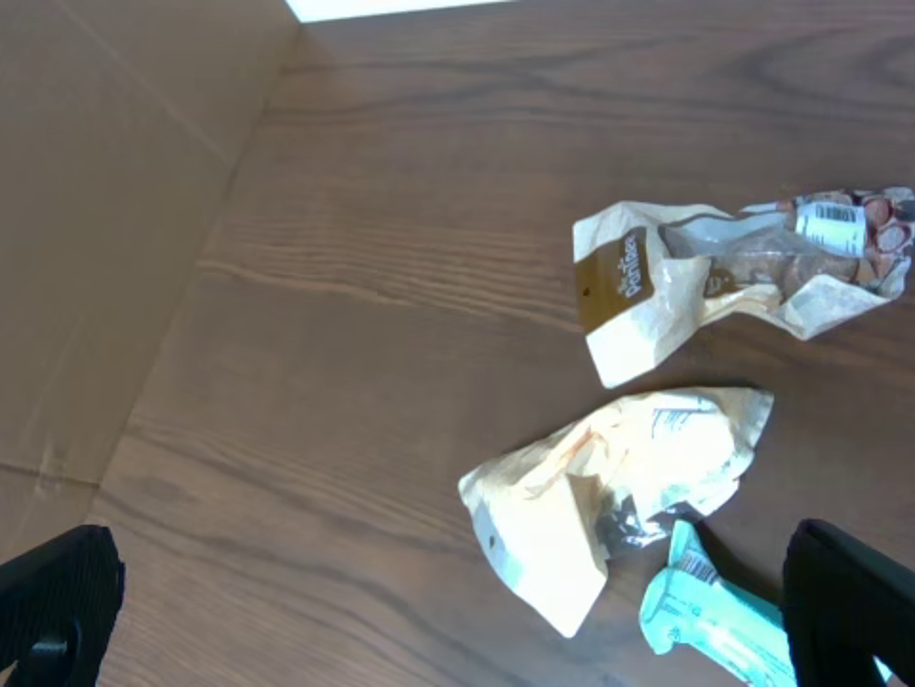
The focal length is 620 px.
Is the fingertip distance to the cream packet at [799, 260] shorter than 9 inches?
no

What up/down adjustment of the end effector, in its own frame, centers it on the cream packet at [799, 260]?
down by 2.0 inches

